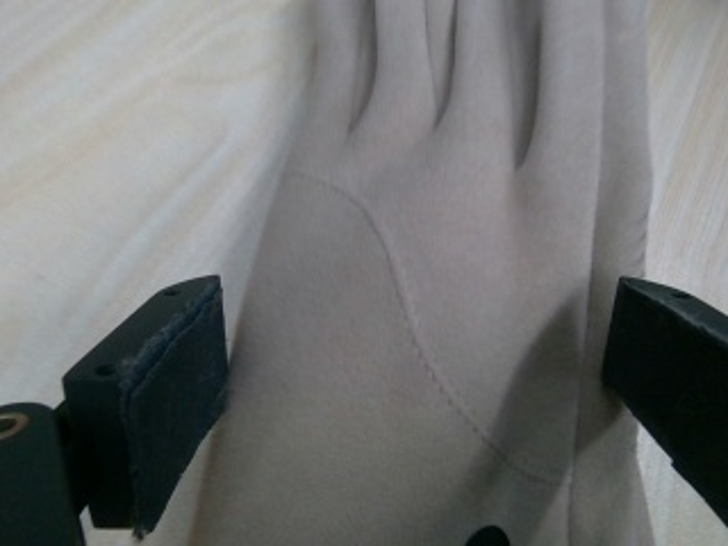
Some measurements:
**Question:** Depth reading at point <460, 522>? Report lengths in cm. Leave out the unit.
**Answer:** 9.5

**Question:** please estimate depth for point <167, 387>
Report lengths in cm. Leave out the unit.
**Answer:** 7.4

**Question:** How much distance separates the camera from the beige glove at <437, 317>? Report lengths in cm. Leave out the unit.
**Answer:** 11.5

